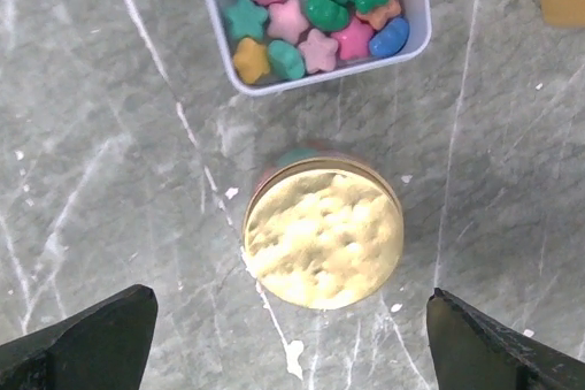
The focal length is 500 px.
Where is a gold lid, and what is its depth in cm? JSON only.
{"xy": [325, 226], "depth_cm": 25.2}
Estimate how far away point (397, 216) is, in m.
0.25
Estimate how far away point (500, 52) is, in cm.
29.5
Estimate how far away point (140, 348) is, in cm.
13.7
